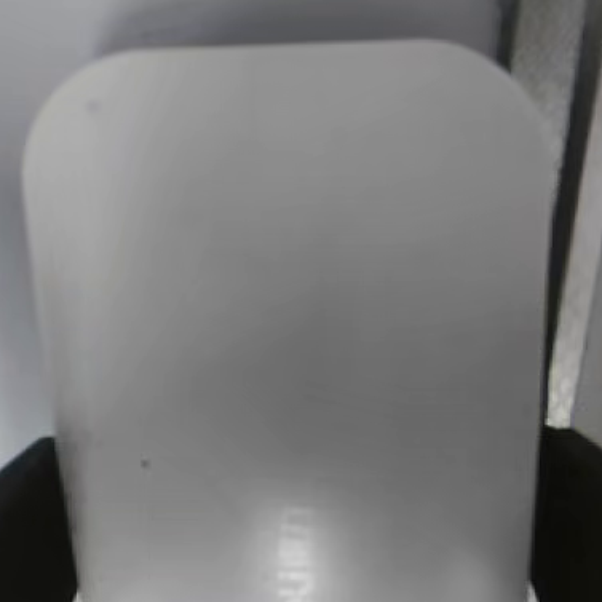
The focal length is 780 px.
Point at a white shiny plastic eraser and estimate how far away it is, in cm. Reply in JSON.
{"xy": [289, 396], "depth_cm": 9.7}
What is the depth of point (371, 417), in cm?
9.7
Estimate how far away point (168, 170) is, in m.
0.090
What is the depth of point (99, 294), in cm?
9.4
